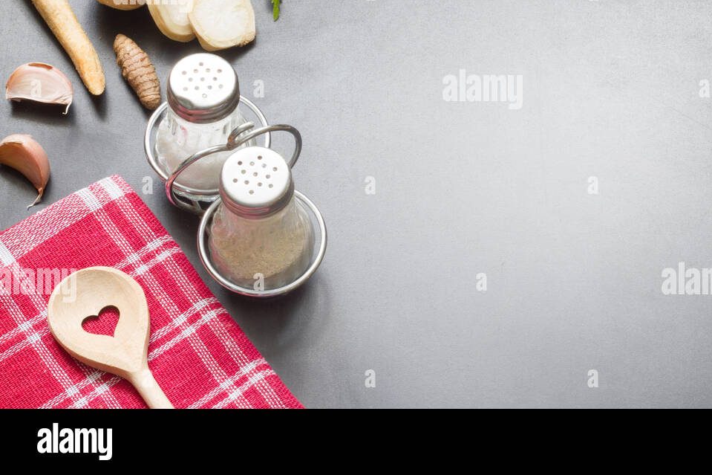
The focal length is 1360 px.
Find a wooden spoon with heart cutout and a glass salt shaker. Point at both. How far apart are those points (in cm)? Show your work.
Wooden spoon with heart cutout: pixel (126, 330), depth ≈ 67.7 cm
Glass salt shaker: pixel (197, 124), depth ≈ 67.3 cm
Gap in the image plane ≈ 10.9 cm
Depth gap = 67.7 - 67.3 = 0.4 cm
Total distance = √(gap in the image plane² + depth gap²) = √(10.9² + 0.4²) = 10.9 cm
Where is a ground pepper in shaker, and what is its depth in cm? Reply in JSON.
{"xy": [260, 221], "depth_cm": 65.1}
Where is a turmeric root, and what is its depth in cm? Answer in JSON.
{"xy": [138, 71], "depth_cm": 74.8}
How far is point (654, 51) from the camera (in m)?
0.79
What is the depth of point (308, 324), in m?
0.71
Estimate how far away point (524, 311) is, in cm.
72.2
